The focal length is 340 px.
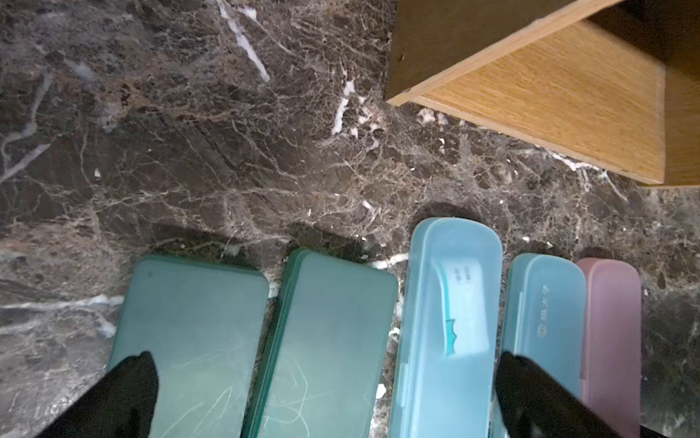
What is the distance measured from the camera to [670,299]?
39.7 centimetres

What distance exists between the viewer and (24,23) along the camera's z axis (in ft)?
0.52

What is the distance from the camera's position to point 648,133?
1.136ft

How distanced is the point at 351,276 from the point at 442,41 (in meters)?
0.14

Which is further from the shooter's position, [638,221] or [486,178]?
[638,221]

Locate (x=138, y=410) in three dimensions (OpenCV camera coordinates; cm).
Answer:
(-5.3, 4.4, 8.8)

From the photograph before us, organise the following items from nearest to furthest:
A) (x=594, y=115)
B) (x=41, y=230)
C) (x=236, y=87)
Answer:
(x=41, y=230) → (x=236, y=87) → (x=594, y=115)

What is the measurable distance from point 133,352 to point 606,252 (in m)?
0.40

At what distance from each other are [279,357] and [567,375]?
237mm

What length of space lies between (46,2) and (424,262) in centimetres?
26.4

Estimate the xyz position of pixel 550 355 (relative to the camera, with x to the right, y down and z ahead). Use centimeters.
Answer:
(15.5, 9.8, 28.7)

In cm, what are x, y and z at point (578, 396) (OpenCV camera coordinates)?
(18.2, 13.0, 30.0)

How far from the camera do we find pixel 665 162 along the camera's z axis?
14.05 inches

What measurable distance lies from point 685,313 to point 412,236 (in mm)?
366

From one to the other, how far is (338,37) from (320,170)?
0.09m

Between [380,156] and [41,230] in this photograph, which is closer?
[41,230]

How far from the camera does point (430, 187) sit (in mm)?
266

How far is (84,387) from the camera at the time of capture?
17.9 centimetres

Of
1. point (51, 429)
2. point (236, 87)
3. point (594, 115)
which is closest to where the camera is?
point (51, 429)

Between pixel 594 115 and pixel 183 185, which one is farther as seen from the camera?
pixel 594 115

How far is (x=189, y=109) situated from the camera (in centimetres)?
19.3

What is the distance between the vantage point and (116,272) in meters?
0.18

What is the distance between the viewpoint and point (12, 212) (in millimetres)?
162
